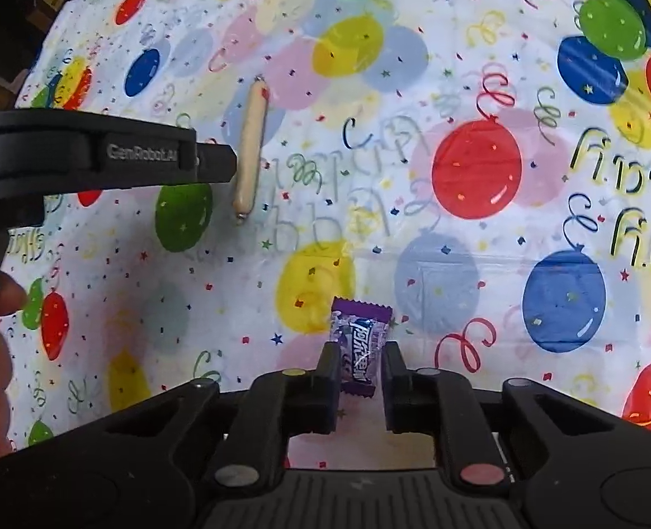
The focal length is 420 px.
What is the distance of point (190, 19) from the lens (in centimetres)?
27.7

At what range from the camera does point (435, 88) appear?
199 mm

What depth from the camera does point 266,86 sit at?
0.23 metres

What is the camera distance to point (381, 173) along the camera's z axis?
7.90 inches

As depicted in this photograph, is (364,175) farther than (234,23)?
No

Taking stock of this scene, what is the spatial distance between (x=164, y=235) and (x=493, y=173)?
18.7 cm

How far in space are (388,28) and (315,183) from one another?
0.342ft

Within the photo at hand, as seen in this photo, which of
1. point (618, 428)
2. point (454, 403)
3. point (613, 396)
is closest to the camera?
point (618, 428)

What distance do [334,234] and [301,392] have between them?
0.12 m

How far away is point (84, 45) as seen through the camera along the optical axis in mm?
331

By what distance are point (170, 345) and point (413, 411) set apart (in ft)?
0.56

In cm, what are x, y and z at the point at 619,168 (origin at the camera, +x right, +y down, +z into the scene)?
(14.0, -4.6, 16.0)

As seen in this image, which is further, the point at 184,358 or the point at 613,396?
the point at 184,358

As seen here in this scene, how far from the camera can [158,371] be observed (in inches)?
8.84

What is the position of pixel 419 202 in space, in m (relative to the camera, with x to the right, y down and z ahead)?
(0.044, -0.029, 0.192)

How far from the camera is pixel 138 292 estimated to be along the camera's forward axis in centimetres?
23.9

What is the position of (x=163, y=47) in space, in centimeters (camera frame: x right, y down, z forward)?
(-13.0, -16.7, 28.0)

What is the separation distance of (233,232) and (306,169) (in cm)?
5.2

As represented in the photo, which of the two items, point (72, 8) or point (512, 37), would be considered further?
point (72, 8)

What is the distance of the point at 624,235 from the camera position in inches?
6.12

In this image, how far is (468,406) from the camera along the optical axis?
0.257 feet

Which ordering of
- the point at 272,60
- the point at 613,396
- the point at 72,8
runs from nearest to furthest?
the point at 613,396
the point at 272,60
the point at 72,8

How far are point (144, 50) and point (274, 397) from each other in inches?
12.53
